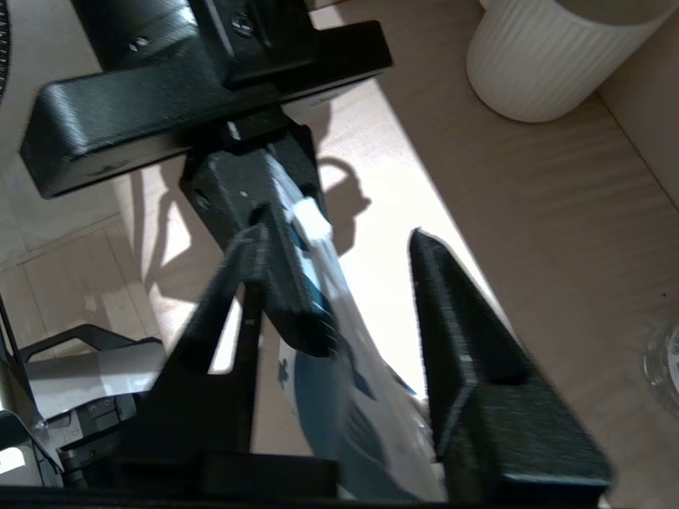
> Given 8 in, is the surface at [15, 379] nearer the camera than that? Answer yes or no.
No.
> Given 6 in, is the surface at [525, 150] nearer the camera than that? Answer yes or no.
No.
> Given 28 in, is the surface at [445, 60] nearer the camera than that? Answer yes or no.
Yes.
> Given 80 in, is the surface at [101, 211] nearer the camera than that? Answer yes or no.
Yes.
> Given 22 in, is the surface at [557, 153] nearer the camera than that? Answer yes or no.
Yes.
